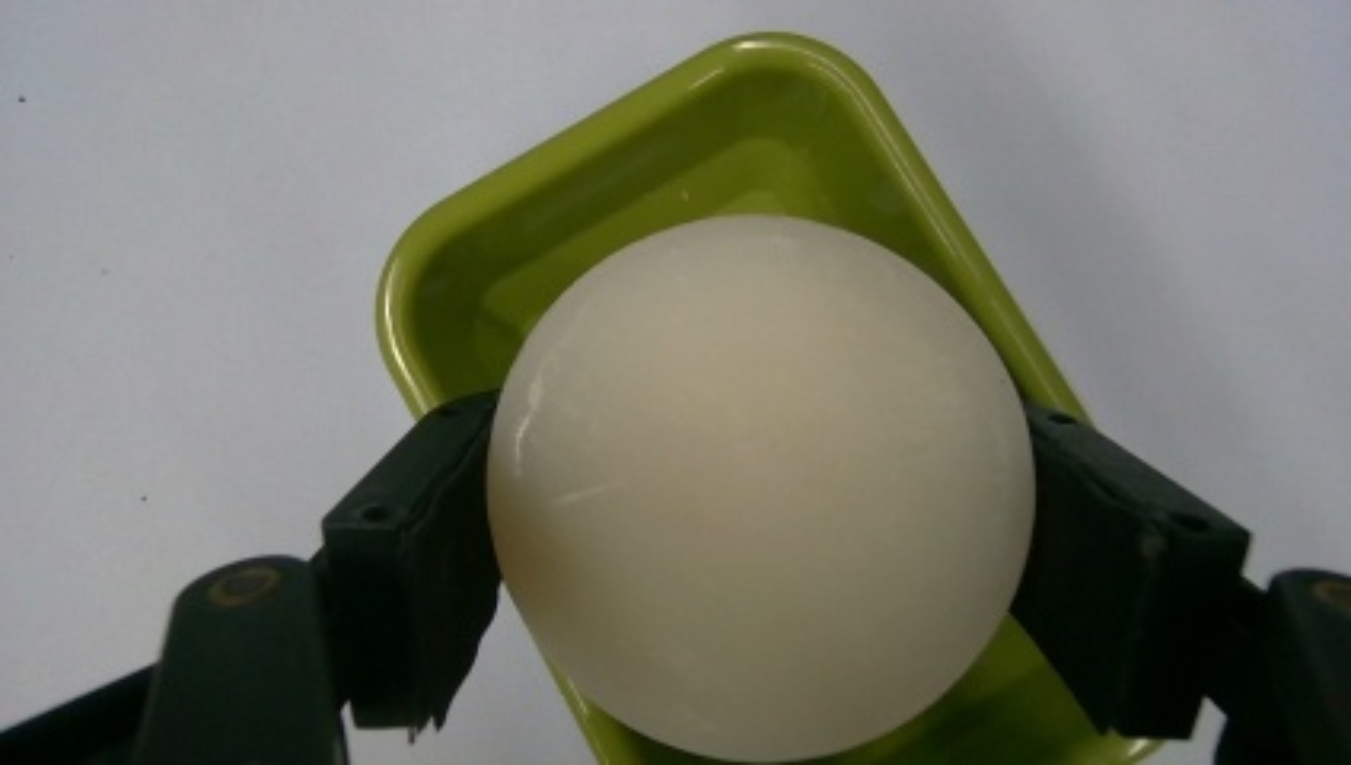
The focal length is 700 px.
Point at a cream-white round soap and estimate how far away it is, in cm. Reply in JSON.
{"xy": [763, 454], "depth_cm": 7.0}
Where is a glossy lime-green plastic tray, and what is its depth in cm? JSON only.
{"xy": [763, 132], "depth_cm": 12.7}
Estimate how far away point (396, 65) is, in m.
0.154
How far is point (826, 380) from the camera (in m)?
0.070
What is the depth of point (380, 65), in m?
0.154
